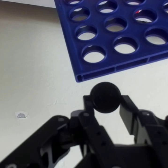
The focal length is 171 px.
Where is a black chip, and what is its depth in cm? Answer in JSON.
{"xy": [105, 96], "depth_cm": 16.5}
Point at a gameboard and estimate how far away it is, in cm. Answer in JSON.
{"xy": [133, 29], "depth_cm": 18.9}
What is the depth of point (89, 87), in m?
0.354
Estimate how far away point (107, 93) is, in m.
0.165
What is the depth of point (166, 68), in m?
0.506
